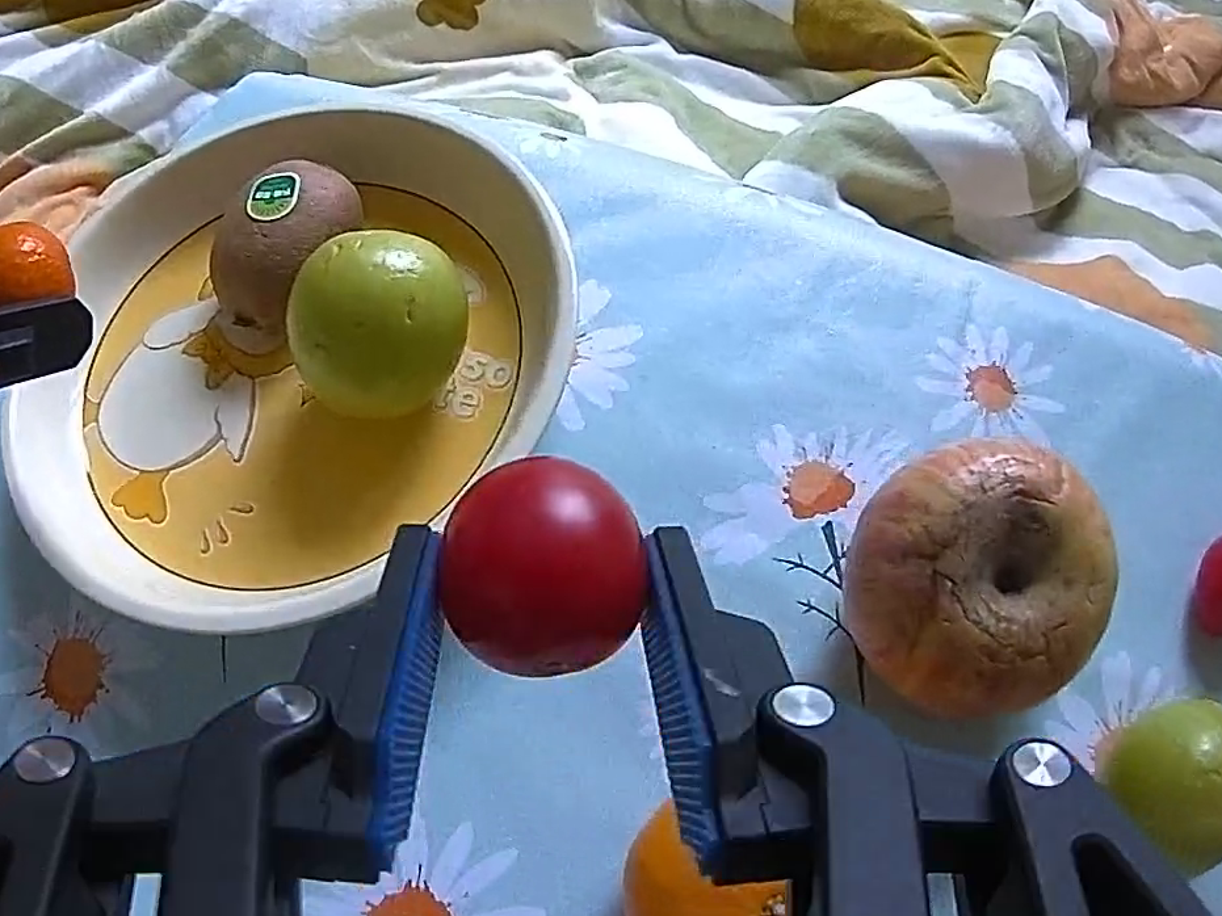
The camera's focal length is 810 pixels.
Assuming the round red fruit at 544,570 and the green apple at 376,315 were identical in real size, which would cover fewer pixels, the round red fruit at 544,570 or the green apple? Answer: The green apple.
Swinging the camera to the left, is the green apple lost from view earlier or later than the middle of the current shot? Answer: Later.
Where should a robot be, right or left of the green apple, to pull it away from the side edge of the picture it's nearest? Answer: Right.
